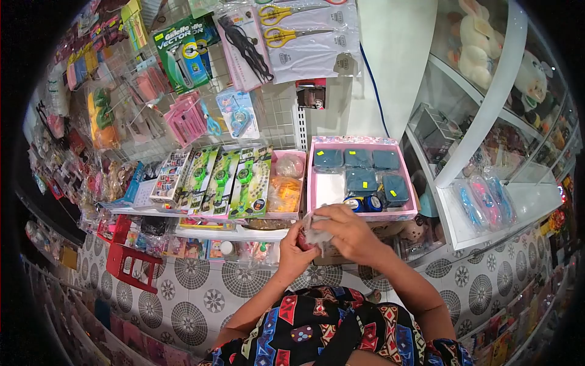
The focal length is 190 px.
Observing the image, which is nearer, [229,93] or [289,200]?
[229,93]

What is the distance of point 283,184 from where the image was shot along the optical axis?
0.584m

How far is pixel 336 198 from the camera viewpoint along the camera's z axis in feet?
1.898

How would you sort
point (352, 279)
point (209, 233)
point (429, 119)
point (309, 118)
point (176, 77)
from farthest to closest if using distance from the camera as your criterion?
point (352, 279), point (209, 233), point (309, 118), point (429, 119), point (176, 77)

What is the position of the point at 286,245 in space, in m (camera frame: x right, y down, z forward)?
(-0.030, 0.097, 0.357)

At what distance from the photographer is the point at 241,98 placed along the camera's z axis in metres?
0.414

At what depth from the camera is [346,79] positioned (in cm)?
54.3

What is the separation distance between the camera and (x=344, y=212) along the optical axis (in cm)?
32.0

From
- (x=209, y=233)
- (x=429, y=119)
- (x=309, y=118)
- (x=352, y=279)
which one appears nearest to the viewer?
(x=429, y=119)

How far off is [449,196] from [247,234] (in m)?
0.886

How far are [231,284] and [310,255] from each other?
1145mm

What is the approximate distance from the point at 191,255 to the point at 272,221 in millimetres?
791

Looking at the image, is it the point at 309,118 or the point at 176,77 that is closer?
the point at 176,77

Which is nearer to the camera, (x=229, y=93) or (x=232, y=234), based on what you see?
(x=229, y=93)

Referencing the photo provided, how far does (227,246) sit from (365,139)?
0.969m

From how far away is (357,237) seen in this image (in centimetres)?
28.2

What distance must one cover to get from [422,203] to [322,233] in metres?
0.448

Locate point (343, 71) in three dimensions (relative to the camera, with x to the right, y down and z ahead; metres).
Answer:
(0.137, -0.410, 0.507)

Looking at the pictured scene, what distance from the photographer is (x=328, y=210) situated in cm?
33.2

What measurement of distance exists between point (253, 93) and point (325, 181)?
35.5 centimetres

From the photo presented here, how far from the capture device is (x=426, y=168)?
0.498 metres

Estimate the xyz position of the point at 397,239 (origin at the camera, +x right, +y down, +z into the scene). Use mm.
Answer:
(441, 202, 769)

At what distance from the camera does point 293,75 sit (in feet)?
1.321
